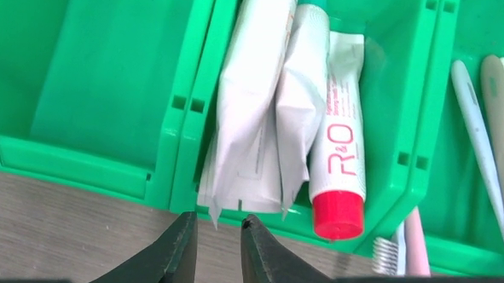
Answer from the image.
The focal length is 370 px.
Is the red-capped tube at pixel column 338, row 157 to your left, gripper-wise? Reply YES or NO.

NO

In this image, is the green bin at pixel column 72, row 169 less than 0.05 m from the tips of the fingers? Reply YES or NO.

NO

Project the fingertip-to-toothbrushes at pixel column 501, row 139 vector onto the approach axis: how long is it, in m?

0.098 m forward.

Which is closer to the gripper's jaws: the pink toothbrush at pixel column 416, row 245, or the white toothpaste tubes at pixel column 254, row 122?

The white toothpaste tubes are nearest.

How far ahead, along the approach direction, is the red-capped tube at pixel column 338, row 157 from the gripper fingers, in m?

0.061 m from the fingertips.

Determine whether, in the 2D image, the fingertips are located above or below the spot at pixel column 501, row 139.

The fingertips appear below the spot at pixel column 501, row 139 in the 2D image.

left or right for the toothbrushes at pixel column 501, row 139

Right, as far as I can tell.

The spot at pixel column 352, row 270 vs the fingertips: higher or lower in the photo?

In the photo, the spot at pixel column 352, row 270 appears lower than the fingertips.

